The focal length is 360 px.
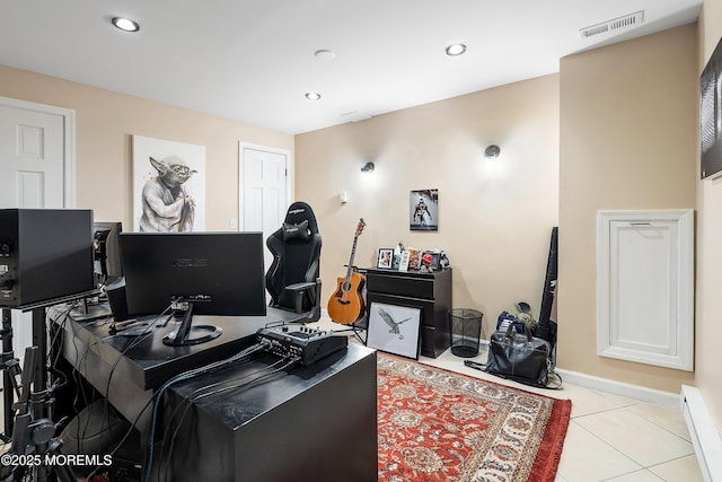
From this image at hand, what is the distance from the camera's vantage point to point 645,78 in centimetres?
244

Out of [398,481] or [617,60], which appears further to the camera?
[617,60]

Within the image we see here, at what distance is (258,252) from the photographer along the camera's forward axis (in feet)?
4.61

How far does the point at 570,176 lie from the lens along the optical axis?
2.74 m

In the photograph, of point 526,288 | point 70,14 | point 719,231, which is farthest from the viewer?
point 526,288

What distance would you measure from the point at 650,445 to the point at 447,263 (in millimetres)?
2050

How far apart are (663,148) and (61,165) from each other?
187 inches

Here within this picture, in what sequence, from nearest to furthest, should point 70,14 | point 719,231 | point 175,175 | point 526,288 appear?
point 719,231
point 70,14
point 526,288
point 175,175

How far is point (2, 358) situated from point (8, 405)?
0.37 metres

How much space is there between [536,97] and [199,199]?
3640mm

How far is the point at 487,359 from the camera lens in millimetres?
3043

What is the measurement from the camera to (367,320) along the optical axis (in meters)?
3.75

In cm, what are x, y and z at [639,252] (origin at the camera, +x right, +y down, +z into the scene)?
(194, 8, 249)

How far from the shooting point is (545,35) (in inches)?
96.8

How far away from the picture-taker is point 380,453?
6.38ft

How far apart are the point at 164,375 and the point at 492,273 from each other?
9.78 feet

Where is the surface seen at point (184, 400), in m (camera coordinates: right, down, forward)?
(-0.53, 0.47, 1.06)

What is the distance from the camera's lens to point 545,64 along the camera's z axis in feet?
9.55

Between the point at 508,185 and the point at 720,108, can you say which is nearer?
the point at 720,108

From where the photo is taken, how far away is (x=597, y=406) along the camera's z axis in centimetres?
241

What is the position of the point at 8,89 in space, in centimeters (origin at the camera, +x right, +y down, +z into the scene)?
(-287, -123, 290)

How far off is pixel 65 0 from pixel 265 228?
10.1 ft

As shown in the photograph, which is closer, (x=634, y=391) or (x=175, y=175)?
(x=634, y=391)
